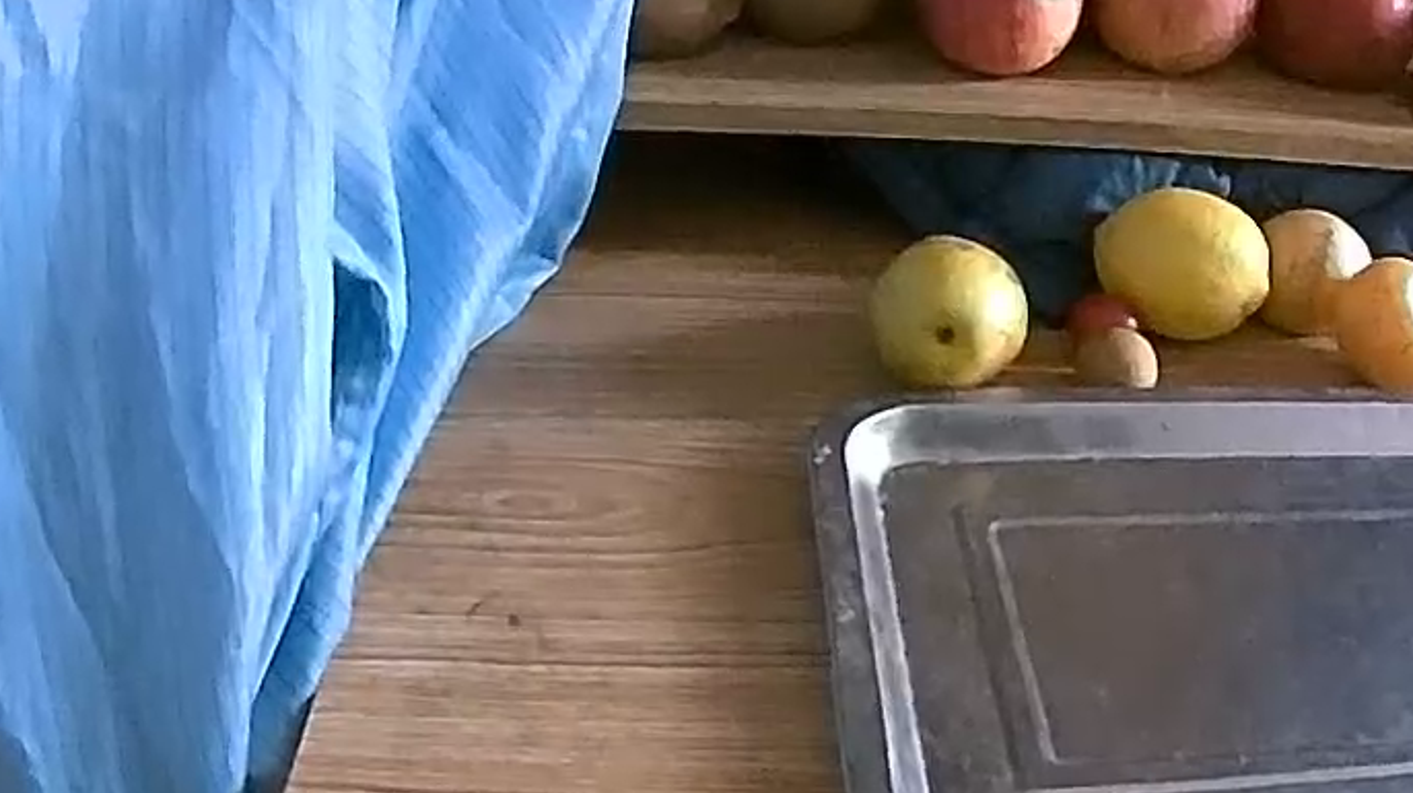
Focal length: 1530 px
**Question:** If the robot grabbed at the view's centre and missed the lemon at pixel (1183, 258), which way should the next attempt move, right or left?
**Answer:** Right

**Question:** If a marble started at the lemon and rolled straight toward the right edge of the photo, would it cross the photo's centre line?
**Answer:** No

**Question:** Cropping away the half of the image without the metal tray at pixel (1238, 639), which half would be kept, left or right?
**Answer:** Right

